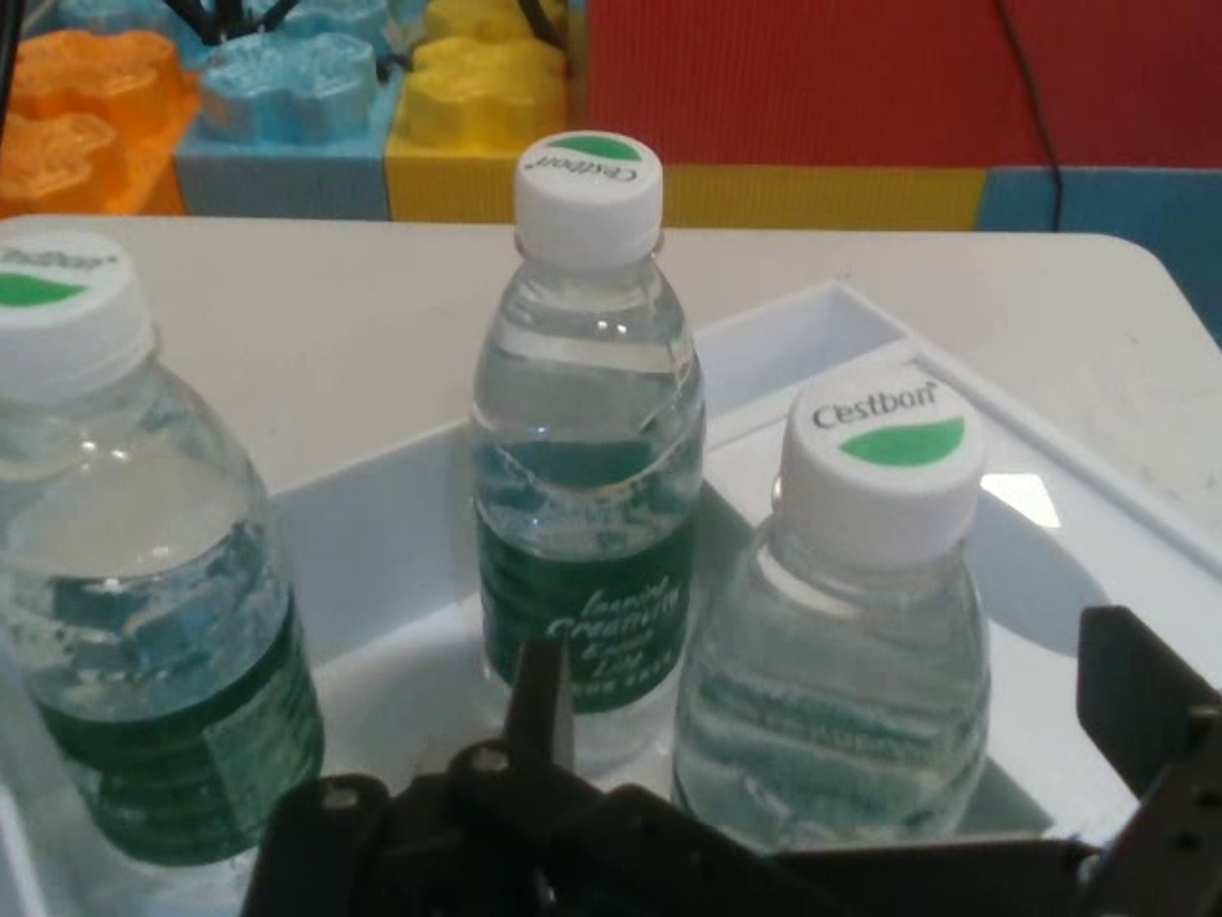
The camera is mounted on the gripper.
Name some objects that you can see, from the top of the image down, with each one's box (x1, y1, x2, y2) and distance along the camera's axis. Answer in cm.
- orange toy block: [0, 31, 199, 216]; 78.1 cm
- blue toy block: [174, 34, 403, 220]; 82.9 cm
- yellow toy block: [386, 36, 567, 222]; 83.3 cm
- clear plastic water bottle: [472, 132, 705, 770]; 26.6 cm
- yellow toy block: [664, 164, 985, 231]; 87.5 cm
- blue toy block: [976, 168, 1222, 346]; 90.0 cm
- clear plastic water bottle: [0, 231, 323, 867]; 23.1 cm
- white plastic tray: [0, 285, 1222, 917]; 36.0 cm
- clear plastic water bottle: [674, 367, 989, 850]; 19.8 cm

